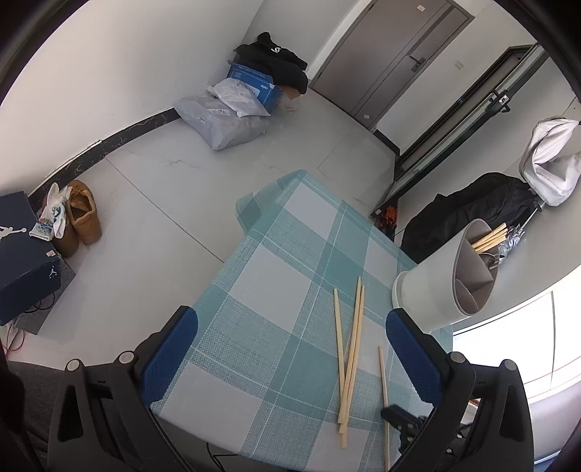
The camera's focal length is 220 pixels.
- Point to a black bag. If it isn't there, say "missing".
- (468, 210)
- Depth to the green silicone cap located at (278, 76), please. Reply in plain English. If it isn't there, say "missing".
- missing
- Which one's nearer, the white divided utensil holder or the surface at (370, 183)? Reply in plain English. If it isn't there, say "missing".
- Looks like the white divided utensil holder.
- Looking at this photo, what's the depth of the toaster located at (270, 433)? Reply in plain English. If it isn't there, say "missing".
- missing
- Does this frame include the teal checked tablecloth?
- Yes
